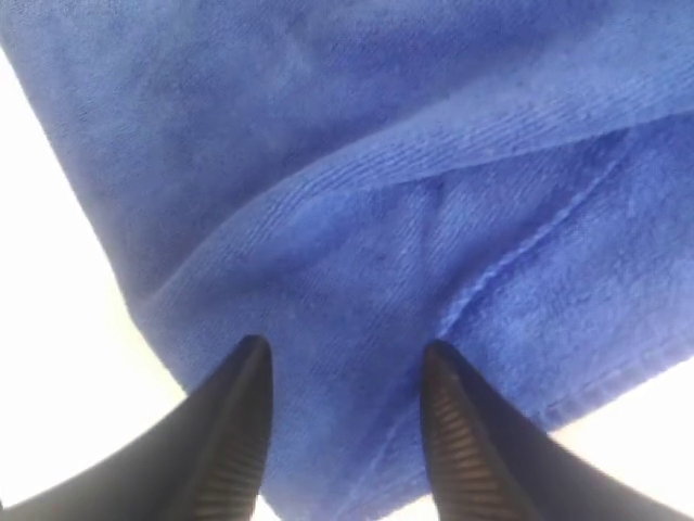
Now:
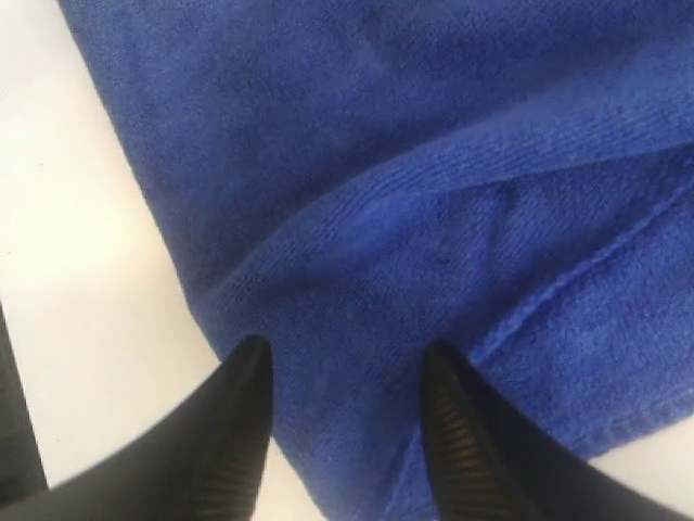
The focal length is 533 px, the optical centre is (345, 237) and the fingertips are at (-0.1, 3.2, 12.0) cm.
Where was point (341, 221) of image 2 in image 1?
[275, 222]
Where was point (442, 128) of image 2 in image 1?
[370, 127]
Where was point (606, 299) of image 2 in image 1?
[534, 287]
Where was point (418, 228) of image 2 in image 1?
[354, 226]
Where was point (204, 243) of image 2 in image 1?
[141, 249]
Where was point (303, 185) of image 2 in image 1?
[237, 186]
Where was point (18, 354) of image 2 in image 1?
out of view
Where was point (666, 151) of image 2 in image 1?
[580, 143]
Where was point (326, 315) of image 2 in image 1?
[269, 315]
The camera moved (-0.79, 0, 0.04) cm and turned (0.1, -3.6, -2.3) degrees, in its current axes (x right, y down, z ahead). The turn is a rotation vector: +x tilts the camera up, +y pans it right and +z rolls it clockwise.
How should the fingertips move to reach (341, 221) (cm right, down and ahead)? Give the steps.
In image 1: (275, 222)
Lens distortion: small
Without the rotation = (275, 222) rotated by (-0.1, 3.6, 2.3) degrees = (309, 221)
Parallax in x = 309 − 341 = -32 px
Pixels from centre = 309 − 345 = -36 px
Depth = (focal length × move right − pixels from centre × move ahead) ÷ parallax = (533 × (-0.79) − (-36) × 0.04) ÷ (-32) = (-421.07 − (-1.44)) ÷ (-32) = -419.63 ÷ (-32) = 13.1 cm
Right of the camera = (x − centre x) × depth ÷ focal length = (341 − 345) × 13.1 ÷ 533 = -0.1 cm
Down from the camera = (y − centre y) × depth ÷ focal length = (221 − 237) × 13.1 ÷ 533 = -0.4 cm
From the fingertips = (right, down, depth) − fingertips = (-0.1, -0.4, 13.1) − (-0.1, 3.2, 12.0) = (0.0, -3.6, 1.1) cm
Would the fingertips close on that exact spot? no
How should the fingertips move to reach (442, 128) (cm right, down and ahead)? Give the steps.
In image 1: (370, 127)
Lens distortion: small
Without the rotation = (370, 127) rotated by (-0.1, 3.6, 2.3) degrees = (408, 129)
Parallax in x = 408 − 442 = -34 px
Pixels from centre = 408 − 345 = 63 px
Depth = (focal length × move right − pixels from centre × move ahead) ÷ parallax = (533 × (-0.79) − 63 × 0.04) ÷ (-34) = (-421.07 − 2.52) ÷ (-34) = -423.59 ÷ (-34) = 12.5 cm
Right of the camera = (x − centre x) × depth ÷ focal length = (442 − 345) × 12.5 ÷ 533 = 2.3 cm
Down from the camera = (y − centre y) × depth ÷ focal length = (128 − 237) × 12.5 ÷ 533 = -2.6 cm
From the fingertips = (right, down, depth) − fingertips = (2.3, -2.6, 12.5) − (-0.1, 3.2, 12.0) = (2.4, -5.8, 0.5) cm
Would the fingertips close on that exact spot? no
